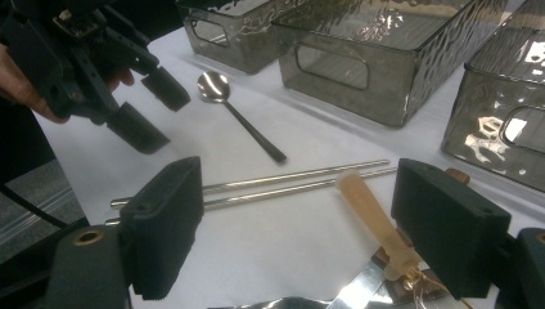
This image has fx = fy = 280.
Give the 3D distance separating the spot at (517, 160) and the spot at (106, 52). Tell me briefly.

About 31 centimetres.

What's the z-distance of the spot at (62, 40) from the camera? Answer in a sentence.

I'd say 18 centimetres.

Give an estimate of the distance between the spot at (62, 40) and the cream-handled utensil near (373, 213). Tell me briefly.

roughly 23 centimetres

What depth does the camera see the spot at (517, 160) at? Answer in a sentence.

It's 19 centimetres away.

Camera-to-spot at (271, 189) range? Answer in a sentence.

The depth is 23 centimetres.

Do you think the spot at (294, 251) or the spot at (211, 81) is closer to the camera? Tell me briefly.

Going with the spot at (294, 251).

